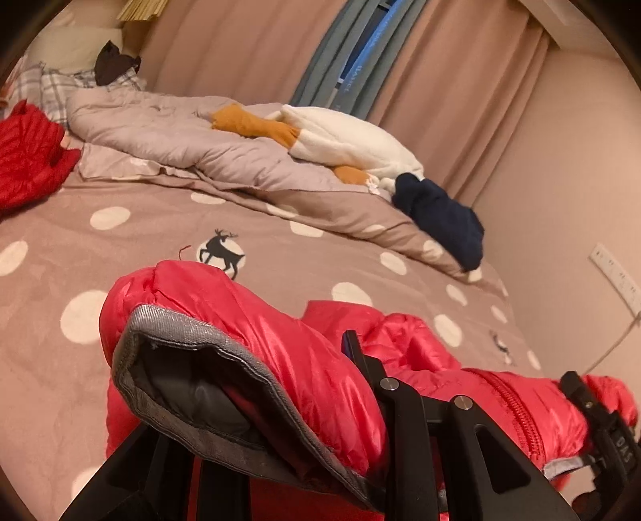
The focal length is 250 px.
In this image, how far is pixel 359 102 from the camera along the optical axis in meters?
1.033

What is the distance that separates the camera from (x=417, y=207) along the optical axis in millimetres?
591

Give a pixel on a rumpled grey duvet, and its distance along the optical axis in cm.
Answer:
(168, 131), 47.7 cm

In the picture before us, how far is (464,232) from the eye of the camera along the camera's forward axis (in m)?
0.591

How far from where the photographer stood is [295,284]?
0.344 m

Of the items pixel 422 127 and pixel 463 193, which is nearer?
pixel 422 127

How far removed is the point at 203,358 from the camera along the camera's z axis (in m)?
0.051

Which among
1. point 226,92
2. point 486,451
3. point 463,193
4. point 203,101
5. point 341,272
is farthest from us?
point 463,193

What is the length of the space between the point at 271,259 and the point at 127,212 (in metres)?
0.252

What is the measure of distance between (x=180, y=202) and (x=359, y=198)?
0.354 m

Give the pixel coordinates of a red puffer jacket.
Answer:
[441, 372]

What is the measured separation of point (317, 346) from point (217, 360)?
34mm

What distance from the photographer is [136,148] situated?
411mm

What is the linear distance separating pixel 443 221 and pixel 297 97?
0.981 meters

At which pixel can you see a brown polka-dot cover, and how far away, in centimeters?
(160, 249), 27.7 centimeters

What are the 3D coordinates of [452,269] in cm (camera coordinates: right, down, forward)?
(36.0, -1.7, 60.8)

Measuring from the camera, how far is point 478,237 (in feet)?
2.021

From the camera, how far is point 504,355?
431 mm

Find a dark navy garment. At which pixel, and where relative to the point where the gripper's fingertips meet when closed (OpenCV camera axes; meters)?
[441,216], offset (0.320, -0.190, 0.454)

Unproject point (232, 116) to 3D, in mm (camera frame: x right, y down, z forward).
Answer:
(-265, -482, 606)

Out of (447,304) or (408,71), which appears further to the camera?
(408,71)
